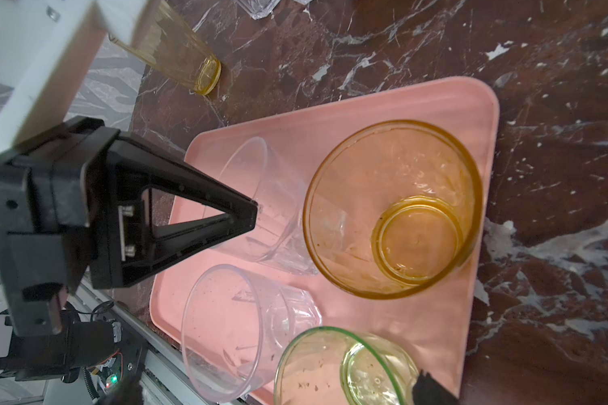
To centre the short amber dimpled tumbler located at [396, 243] in the next shot, should the wrist yaw right or left? Answer: right
If the image centre were the origin and the x-axis pointed left, would the short amber dimpled tumbler located at [396, 243]'s x value be positive or negative? Answer: negative
